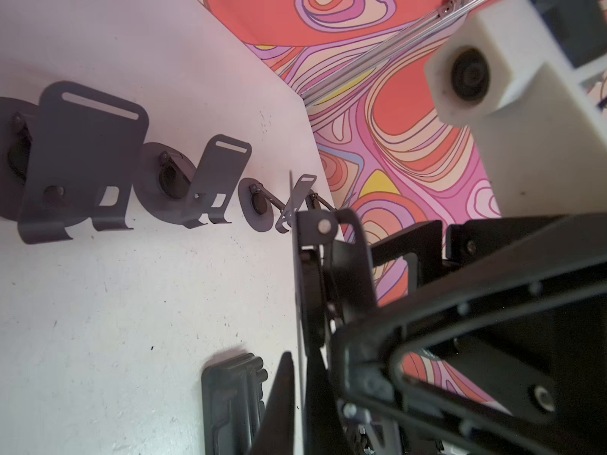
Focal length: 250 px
[request] Locate a stand and estimate the distance from the camera (cm).
[reply] <301, 275>, 8.5 centimeters
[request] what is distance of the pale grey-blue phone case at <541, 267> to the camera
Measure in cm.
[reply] Pale grey-blue phone case not found.
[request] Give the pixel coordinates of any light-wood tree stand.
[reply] No light-wood tree stand in this image.
